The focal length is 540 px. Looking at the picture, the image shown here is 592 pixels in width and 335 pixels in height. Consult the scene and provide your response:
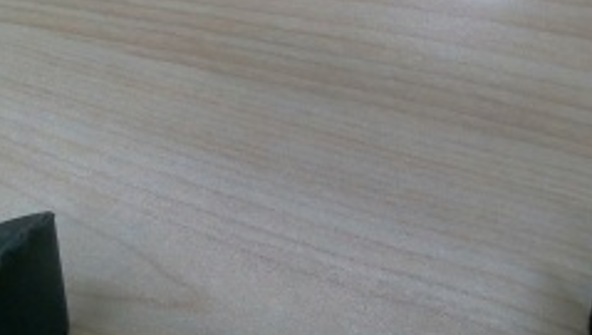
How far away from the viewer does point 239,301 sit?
97 millimetres

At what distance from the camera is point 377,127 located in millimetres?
115

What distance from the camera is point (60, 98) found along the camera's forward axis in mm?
117

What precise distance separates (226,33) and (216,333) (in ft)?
0.225

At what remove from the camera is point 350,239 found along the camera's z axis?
103 millimetres

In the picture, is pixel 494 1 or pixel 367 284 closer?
pixel 367 284

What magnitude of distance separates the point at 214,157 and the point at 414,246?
0.044 m

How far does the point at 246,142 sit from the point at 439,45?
1.99 inches

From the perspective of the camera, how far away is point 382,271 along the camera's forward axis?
3.93 inches

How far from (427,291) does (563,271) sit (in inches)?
1.03

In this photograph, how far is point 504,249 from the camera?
0.336ft

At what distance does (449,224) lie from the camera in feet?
0.343

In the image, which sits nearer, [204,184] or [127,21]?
[204,184]

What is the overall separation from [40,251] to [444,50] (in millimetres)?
94

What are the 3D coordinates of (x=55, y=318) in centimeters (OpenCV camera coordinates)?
(-3.8, 2.4, 8.3)

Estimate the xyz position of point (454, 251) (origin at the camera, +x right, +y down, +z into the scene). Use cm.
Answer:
(3.0, 1.6, 10.2)

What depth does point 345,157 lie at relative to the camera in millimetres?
111

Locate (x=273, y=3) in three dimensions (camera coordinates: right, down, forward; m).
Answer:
(-0.005, -0.039, 0.131)

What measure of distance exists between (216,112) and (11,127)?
4.4 cm

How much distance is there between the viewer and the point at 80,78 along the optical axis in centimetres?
12.0
